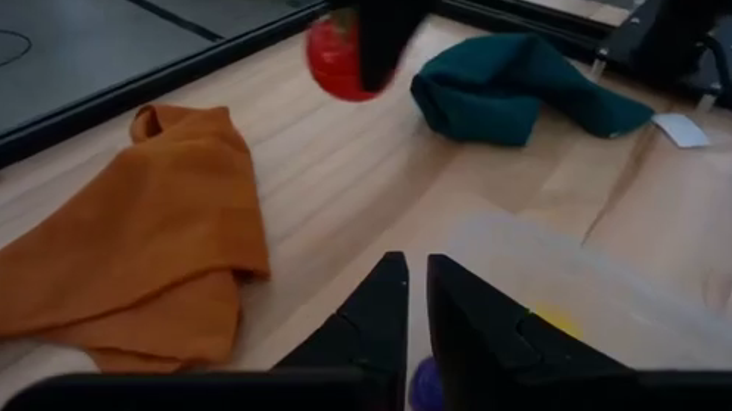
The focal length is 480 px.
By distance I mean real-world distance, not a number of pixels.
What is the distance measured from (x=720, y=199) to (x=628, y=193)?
0.243 ft

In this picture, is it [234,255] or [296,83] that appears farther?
[296,83]

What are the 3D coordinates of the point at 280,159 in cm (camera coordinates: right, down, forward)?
(-7.1, -3.8, 39.8)

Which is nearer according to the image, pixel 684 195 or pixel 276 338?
pixel 276 338

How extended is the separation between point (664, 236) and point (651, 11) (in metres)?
0.370

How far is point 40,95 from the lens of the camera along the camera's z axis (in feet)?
7.071

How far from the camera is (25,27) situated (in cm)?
265.7

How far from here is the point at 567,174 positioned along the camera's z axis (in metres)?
0.388

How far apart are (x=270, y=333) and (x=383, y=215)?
119 millimetres

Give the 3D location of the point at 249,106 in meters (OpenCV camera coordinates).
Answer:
(-0.111, -0.094, 0.456)

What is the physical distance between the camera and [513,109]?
0.401 m

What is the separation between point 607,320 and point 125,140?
0.400 meters

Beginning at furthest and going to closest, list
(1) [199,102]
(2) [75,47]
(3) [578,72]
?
(2) [75,47], (1) [199,102], (3) [578,72]

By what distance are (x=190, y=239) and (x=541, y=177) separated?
0.269m

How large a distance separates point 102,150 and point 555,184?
37.8 cm

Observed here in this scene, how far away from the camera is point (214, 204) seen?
0.309m

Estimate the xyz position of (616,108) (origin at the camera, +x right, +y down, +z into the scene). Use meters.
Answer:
(0.225, -0.088, 0.422)

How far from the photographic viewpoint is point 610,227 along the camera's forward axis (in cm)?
34.5

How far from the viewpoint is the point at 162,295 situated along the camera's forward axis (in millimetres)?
277

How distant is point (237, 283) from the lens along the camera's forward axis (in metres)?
0.305

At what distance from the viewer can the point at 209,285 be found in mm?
275

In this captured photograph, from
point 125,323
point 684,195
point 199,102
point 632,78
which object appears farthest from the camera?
point 632,78

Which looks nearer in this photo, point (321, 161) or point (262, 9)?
point (321, 161)
